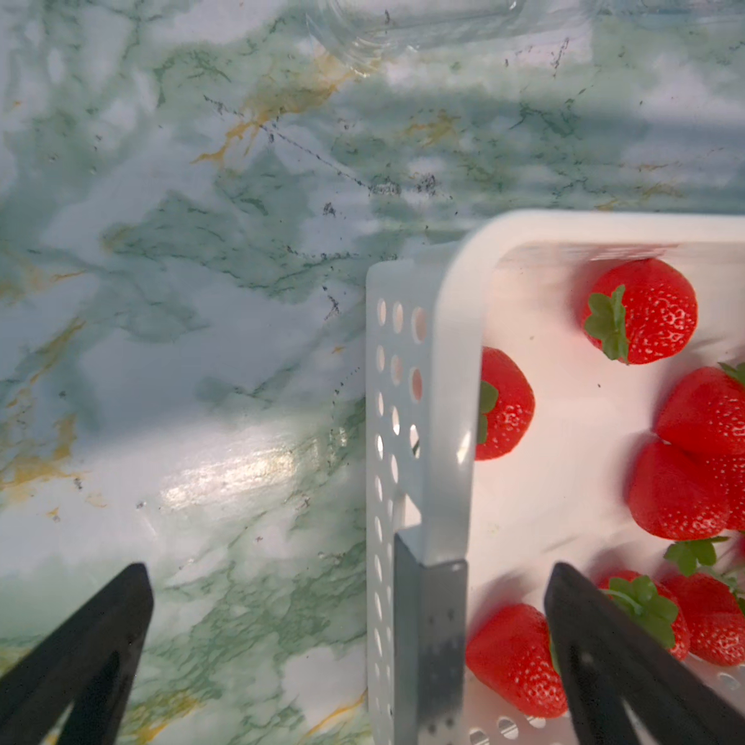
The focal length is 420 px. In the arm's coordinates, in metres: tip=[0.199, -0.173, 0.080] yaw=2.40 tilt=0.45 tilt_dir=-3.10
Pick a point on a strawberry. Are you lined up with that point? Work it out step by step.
Strawberry: pixel (637, 314)
Going straight down, the gripper lands at: (279, 462)
Error right in the picture ≈ 0.137 m
Error up in the picture ≈ 0.052 m
Picture right, in the arm's axes = (cos(yaw), sin(yaw)) = (cos(2.40), sin(2.40)) = (-0.737, 0.675)
Picture up, in the arm's axes = (-sin(yaw), cos(yaw)) = (-0.675, -0.737)
Move = error right × picture right + error up × picture up = 0.137 × (-0.737, 0.675) + 0.052 × (-0.675, -0.737) = (-0.136, 0.054) m
Goal = tip + move = (0.199, -0.173) + (-0.136, 0.054) = (0.063, -0.119) m
Distance to move = √((-0.136)² + 0.054²) = 0.146 m
Lined up (within 0.02 m)? 0.146 ≥ 0.02, so no
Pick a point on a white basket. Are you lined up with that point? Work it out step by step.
White basket: pixel (525, 485)
Going straight down, the gripper lands at: (279, 462)
Error right in the picture ≈ 0.118 m
Error up in the picture ≈ -0.026 m
Picture right, in the arm's axes = (cos(yaw), sin(yaw)) = (cos(2.40), sin(2.40)) = (-0.737, 0.675)
Picture up, in the arm's axes = (-sin(yaw), cos(yaw)) = (-0.675, -0.737)
Move = error right × picture right + error up × picture up = 0.118 × (-0.737, 0.675) + (-0.026) × (-0.675, -0.737) = (-0.069, 0.099) m
Goal = tip + move = (0.199, -0.173) + (-0.069, 0.099) = (0.130, -0.074) m
Distance to move = √((-0.069)² + 0.099²) = 0.121 m
Lined up (within 0.02 m)? 0.121 ≥ 0.02, so no
